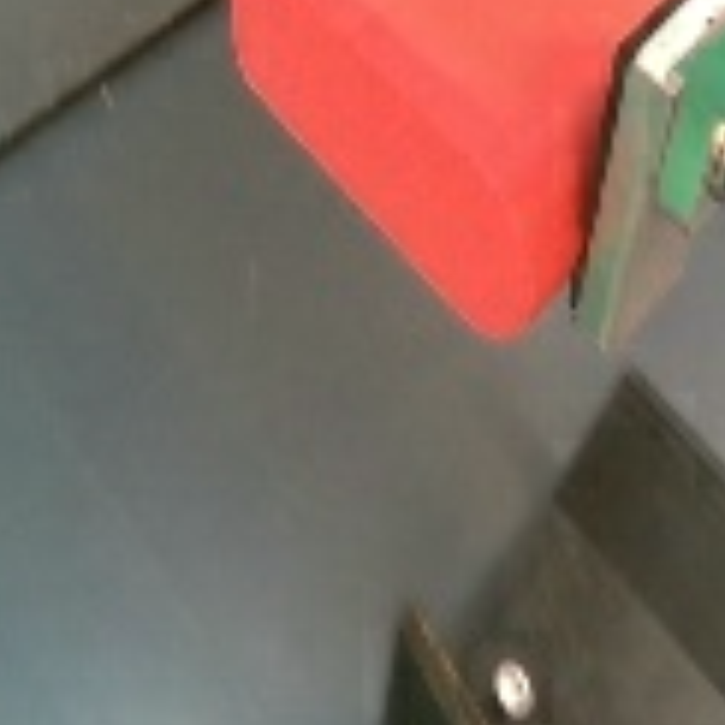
1. From where this photo was taken, how far away is point (175, 371)?
A: 0.317 m B: 0.200 m
A
2. What's farther from the viewpoint: point (413, 222) or point (282, 448)?
A: point (413, 222) B: point (282, 448)
B
3. Estimate the camera's range to point (187, 472).
A: 0.615 m B: 0.303 m
B
4. Tell me the distance between the camera and point (407, 8).
A: 0.286 m B: 0.140 m
B
5. Depth of point (335, 151) from the viewer?
A: 0.592 m B: 0.149 m C: 0.297 m D: 1.180 m
B
